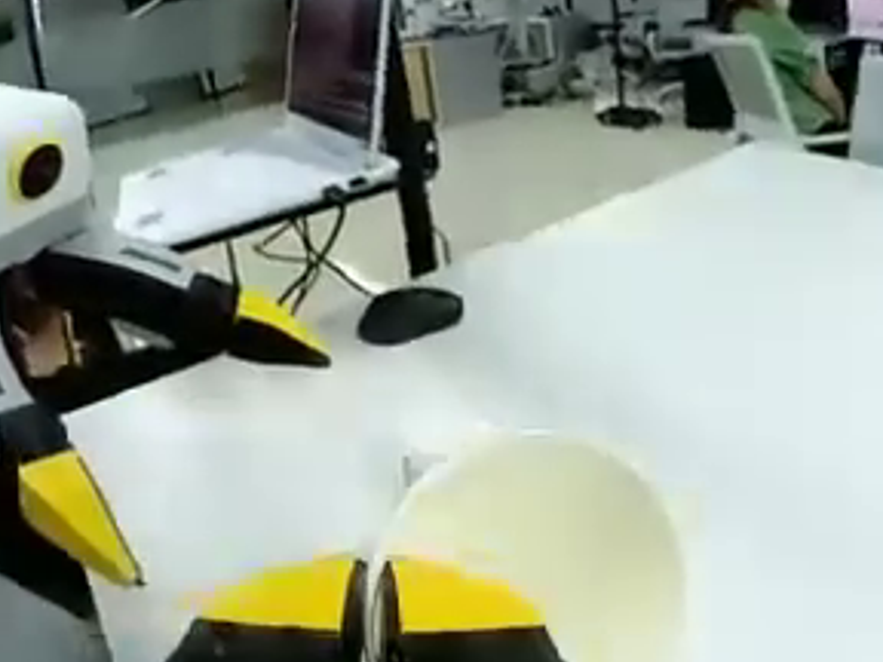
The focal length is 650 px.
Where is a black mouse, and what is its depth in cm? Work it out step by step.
Position in the image: (400, 317)
Endpoints: (363, 317), (461, 317)
Apparent size = 461 - 363 = 98 px
Actual size ≈ 9.5 cm
Depth = focal length * actual size / apparent size = 650 * 9.5 / 98 = 63.0 cm
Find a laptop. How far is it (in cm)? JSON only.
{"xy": [344, 32], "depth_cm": 63.8}
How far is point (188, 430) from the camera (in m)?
0.514
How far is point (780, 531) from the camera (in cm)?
30.0
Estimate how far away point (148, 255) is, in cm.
28.1
